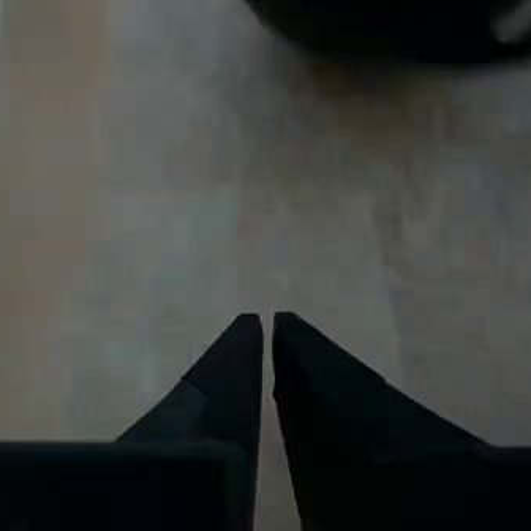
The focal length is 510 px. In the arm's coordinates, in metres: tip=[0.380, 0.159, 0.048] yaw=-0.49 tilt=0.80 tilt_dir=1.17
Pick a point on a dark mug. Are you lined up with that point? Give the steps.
Dark mug: pixel (435, 11)
Where the gripper would land, going straight down: (265, 377)
Offset right in the picture ~ 0.045 m
Offset up in the picture ~ 0.081 m
Picture right, in the arm's axes = (cos(yaw), sin(yaw)) = (cos(-0.49), sin(-0.49)) = (0.882, -0.471)
Picture up, in the arm's axes = (-sin(yaw), cos(yaw)) = (0.471, 0.882)
Move = offset right * picture right + offset up * picture up = 0.045 * (0.882, -0.471) + 0.081 * (0.471, 0.882) = (0.078, 0.050) m
Target = tip + move = (0.380, 0.159) + (0.078, 0.050) = (0.458, 0.209) m
Length of the move = sqrt(0.078**2 + 0.050**2) = 0.093 m
Lined up (within 0.02 m)? 0.093 >= 0.02, so no
